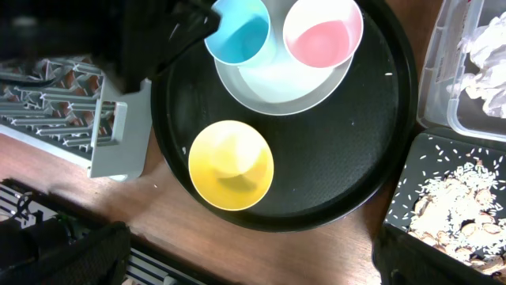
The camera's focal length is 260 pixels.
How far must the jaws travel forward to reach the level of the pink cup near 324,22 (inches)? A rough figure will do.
11 in.

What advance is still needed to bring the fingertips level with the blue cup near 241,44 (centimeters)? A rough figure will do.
30 cm.

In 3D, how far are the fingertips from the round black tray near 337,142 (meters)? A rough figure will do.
0.28 m.

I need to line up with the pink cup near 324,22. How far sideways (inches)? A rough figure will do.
4 in right.

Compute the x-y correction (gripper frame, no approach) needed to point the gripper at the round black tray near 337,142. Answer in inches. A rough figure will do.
5 in right, 3 in down.

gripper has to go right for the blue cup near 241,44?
Nope.

